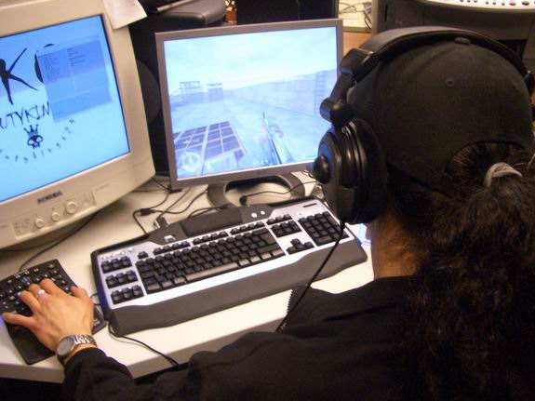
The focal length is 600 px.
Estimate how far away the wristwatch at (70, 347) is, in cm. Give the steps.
Opposite edges: (57, 357), (92, 335)
True size ≈ 6.6 cm
Size in pixels = √((92 - 57)² + (357 - 335)²) = 41 px
Depth = focal length · true size / size in pixels = 600 · 6.6 / 41 = 96.6 cm
